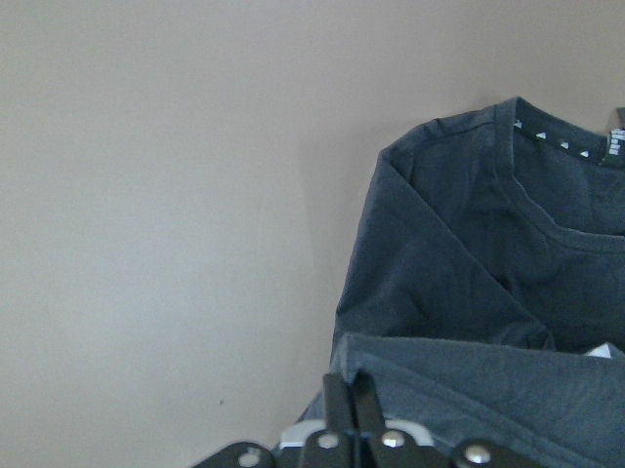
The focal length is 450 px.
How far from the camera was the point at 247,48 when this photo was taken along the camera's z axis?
380 mm

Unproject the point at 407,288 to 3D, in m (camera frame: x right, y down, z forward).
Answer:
(0.065, 0.036, 0.314)

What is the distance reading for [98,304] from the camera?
0.36 meters

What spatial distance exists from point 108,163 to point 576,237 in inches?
14.39

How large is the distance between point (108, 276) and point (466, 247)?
27.5 centimetres

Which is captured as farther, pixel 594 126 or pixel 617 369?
pixel 594 126

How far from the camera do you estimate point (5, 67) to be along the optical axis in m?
0.36

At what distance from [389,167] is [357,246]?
6.1 cm

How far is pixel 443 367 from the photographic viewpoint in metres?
0.19

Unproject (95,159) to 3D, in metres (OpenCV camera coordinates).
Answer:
(-0.174, -0.062, 0.364)

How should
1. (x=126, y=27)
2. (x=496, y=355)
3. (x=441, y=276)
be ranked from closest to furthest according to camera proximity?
(x=496, y=355)
(x=441, y=276)
(x=126, y=27)

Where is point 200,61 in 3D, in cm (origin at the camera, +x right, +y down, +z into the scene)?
(-9.3, -14.5, 37.5)

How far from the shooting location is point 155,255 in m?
0.36

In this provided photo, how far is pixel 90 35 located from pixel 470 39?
31.9 centimetres

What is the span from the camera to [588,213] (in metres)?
0.35

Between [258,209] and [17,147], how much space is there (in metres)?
0.20

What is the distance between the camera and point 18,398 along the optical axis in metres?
0.34

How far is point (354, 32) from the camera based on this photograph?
0.39 m

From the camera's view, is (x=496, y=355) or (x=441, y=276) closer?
(x=496, y=355)

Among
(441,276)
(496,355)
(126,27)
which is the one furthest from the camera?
(126,27)

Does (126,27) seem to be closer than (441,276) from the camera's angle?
No

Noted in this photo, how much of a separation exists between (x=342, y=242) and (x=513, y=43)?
0.743ft

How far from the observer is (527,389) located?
0.659 ft
